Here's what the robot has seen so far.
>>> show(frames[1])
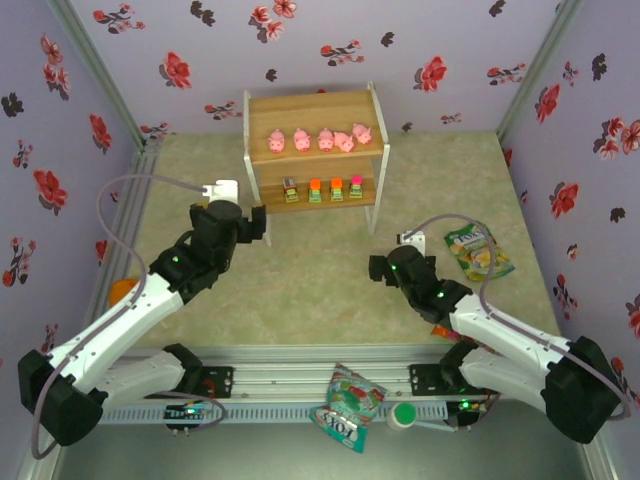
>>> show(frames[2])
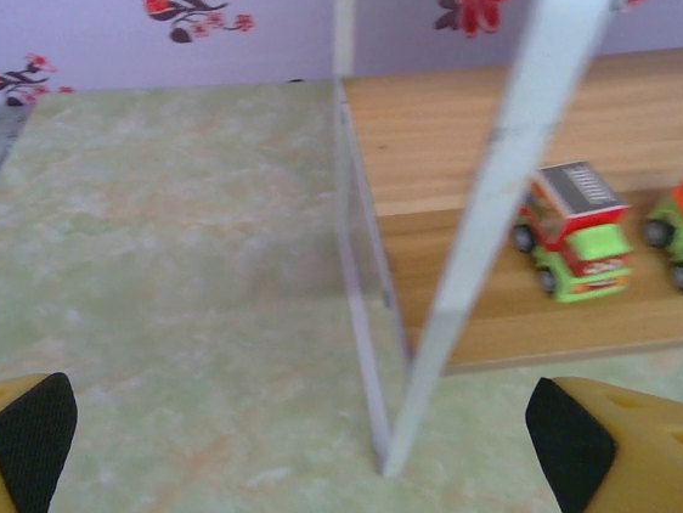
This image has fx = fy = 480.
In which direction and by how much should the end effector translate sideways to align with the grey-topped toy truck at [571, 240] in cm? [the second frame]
right by 10.7
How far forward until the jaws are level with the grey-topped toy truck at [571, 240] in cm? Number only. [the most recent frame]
9.6
